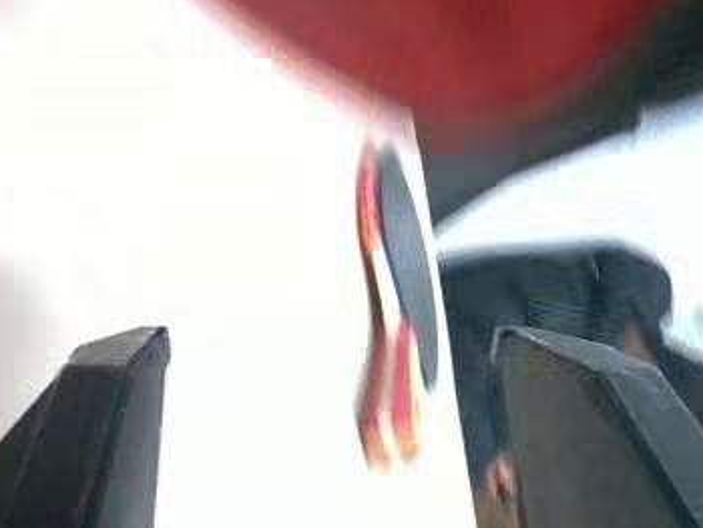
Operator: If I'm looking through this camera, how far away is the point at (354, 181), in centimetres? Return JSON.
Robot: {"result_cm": 47.3}
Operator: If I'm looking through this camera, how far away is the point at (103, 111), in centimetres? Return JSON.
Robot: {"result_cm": 20.7}
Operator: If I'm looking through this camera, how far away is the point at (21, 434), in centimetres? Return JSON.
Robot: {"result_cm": 7.1}
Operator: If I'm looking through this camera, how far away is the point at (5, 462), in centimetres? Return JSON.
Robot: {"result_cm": 6.8}
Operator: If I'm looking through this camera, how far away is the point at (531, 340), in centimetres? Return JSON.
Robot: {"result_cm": 10.2}
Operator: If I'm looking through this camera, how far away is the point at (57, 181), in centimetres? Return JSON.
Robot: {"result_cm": 17.9}
